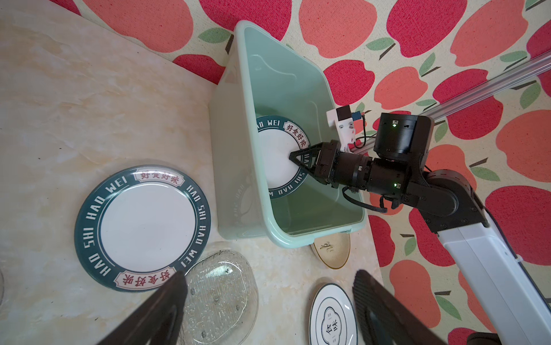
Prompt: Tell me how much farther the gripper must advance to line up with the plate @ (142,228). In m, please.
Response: Close to 0.176 meters.

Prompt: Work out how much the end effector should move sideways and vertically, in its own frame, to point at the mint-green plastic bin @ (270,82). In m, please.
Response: It's 0.005 meters right and 0.055 meters up.

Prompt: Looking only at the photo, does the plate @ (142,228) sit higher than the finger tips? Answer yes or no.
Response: Yes.

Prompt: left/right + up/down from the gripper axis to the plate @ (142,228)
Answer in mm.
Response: It's 203 millimeters left and 129 millimeters down.

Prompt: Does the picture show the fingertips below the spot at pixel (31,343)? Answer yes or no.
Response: No.

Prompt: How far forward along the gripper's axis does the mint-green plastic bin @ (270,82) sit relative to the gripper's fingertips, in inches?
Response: I'd say 17.3 inches.

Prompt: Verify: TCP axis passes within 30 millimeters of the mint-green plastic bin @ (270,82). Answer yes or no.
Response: no

